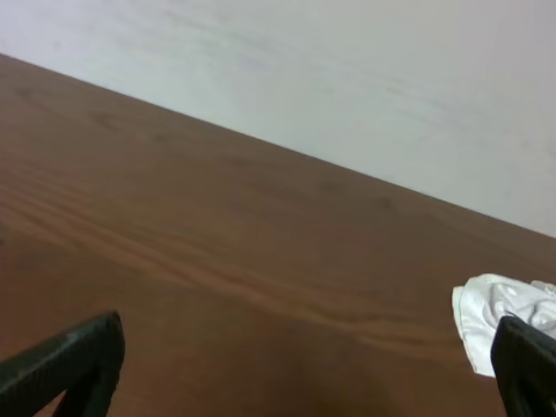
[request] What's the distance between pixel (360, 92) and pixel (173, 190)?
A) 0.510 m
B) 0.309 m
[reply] B
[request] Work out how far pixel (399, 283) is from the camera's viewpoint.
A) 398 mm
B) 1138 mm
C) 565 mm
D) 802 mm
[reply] A
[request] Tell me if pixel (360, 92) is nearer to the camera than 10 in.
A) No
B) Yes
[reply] A
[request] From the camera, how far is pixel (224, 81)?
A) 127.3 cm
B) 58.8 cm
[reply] B
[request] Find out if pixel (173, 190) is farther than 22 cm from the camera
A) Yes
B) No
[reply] A
